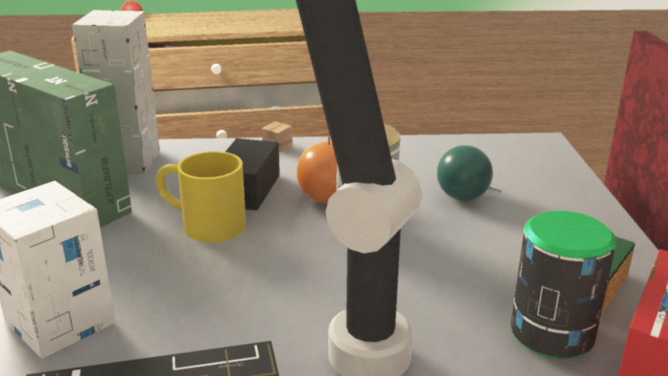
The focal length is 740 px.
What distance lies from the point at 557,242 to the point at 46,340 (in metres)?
0.437

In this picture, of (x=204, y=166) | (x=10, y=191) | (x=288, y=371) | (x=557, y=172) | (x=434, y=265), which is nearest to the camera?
(x=288, y=371)

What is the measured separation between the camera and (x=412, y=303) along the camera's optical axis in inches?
27.96

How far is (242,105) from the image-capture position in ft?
7.268

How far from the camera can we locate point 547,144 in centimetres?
104.6

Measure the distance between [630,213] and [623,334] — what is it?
423 millimetres

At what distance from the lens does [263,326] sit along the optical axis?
677 mm

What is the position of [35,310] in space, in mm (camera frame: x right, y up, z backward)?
(-248, -102, -614)

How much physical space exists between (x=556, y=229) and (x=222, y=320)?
1.017ft

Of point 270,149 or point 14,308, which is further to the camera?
point 270,149

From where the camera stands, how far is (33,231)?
0.590 meters

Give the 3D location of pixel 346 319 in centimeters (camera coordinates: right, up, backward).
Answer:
(1.1, -10.9, -61.5)

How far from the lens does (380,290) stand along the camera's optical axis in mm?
581

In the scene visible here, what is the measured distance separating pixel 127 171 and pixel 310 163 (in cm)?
26.2

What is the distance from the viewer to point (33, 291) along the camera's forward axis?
60.7cm

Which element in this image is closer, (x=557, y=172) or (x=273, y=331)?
(x=273, y=331)

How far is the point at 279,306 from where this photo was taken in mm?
704
